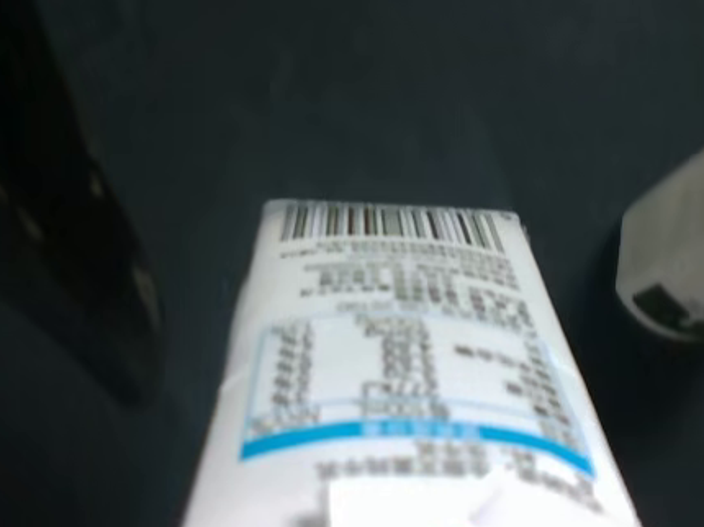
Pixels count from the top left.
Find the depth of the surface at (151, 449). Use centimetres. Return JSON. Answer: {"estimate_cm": 28.8}
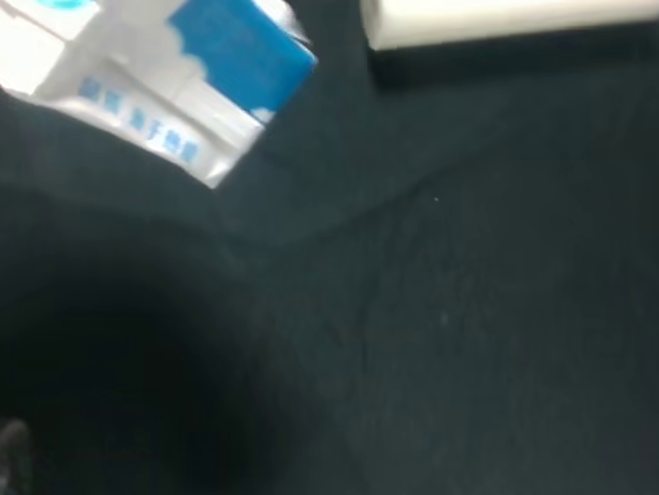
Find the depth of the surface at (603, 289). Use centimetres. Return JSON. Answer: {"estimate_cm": 45.9}
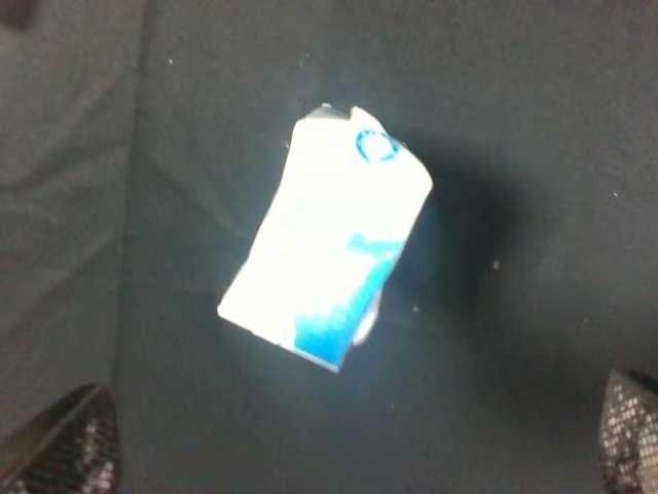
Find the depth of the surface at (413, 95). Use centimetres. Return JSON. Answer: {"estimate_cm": 27.9}
